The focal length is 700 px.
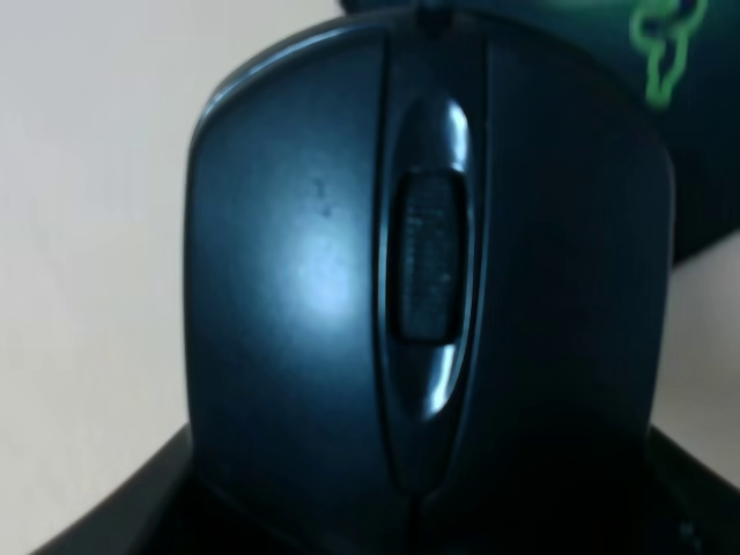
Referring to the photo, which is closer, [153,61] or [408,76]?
[408,76]

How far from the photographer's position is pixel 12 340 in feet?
0.853

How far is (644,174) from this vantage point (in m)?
0.086

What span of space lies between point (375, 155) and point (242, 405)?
0.111 feet

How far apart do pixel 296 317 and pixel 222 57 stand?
0.606 ft

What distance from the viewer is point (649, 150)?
0.286 feet

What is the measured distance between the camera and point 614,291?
0.085 metres

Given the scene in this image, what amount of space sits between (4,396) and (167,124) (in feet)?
0.391

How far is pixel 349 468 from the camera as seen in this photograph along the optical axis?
0.083 meters

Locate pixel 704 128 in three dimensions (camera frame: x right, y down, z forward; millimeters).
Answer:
(118, -55, 255)

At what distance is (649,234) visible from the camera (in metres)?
0.087

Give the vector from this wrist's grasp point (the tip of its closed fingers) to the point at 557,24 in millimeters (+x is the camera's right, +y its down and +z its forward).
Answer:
(59, -119, 121)

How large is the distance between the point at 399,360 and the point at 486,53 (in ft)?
0.124

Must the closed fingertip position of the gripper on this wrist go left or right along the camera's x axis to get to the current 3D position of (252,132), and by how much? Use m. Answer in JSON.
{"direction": "left", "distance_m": 0.018}

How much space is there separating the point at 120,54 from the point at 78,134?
0.103ft

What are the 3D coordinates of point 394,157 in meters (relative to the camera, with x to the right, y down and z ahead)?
(0.002, -0.014, 0.081)

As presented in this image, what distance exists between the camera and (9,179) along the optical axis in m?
0.248

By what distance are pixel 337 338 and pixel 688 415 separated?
24.1cm

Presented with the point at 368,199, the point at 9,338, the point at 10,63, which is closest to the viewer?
the point at 368,199

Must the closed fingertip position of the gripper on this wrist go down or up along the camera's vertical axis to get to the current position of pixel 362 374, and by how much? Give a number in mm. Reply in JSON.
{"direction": "up", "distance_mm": 19}

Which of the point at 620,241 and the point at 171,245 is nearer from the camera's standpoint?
the point at 620,241

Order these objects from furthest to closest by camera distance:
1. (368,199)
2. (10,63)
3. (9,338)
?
(9,338)
(10,63)
(368,199)

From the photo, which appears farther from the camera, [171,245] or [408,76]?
[171,245]

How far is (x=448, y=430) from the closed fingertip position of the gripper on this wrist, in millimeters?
43

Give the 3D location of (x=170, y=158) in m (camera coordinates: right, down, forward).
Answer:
(-0.073, -0.043, 0.249)

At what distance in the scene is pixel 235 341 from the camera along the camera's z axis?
8.5 cm

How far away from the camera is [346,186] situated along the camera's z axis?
3.20 inches
